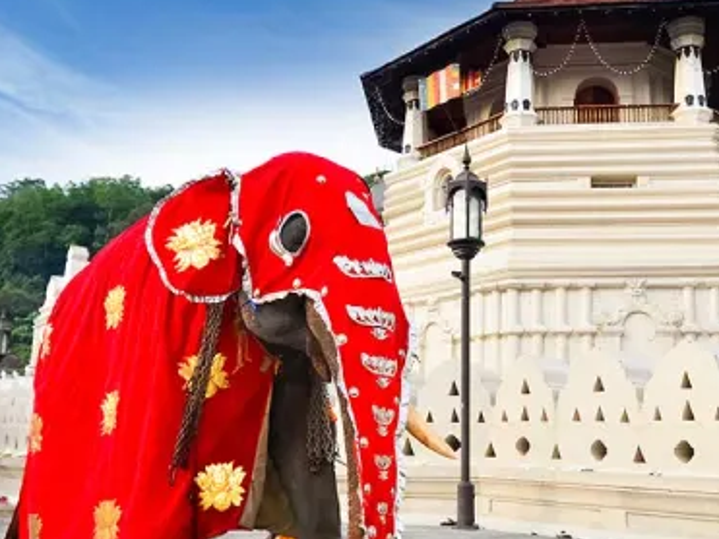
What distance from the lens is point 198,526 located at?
4.70 metres

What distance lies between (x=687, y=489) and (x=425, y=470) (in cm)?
278

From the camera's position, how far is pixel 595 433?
24.8 ft

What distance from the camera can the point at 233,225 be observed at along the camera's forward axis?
185 inches

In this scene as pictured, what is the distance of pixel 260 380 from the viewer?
4.88 m

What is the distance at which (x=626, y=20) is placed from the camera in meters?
21.7

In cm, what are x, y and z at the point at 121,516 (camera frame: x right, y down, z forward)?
(-121, 126, 474)

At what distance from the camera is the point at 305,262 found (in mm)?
4226

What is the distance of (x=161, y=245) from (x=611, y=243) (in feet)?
53.9

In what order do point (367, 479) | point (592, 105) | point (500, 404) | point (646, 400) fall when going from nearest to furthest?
point (367, 479), point (646, 400), point (500, 404), point (592, 105)

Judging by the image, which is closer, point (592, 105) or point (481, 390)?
point (481, 390)

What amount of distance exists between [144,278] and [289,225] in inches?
50.7

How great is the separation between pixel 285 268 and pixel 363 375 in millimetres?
674

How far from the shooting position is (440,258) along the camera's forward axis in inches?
856

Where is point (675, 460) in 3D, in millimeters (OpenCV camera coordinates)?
(2395, 1446, 6937)

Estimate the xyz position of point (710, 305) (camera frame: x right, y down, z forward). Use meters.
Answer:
(6.91, 0.71, 17.98)

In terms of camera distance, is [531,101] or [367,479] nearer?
[367,479]

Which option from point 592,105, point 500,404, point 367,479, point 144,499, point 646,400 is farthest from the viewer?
point 592,105

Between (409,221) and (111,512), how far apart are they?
743 inches

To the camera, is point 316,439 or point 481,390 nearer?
point 316,439

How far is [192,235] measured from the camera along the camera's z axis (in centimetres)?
486

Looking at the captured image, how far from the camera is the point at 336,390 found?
4.14m

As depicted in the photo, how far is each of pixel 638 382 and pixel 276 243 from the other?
421cm
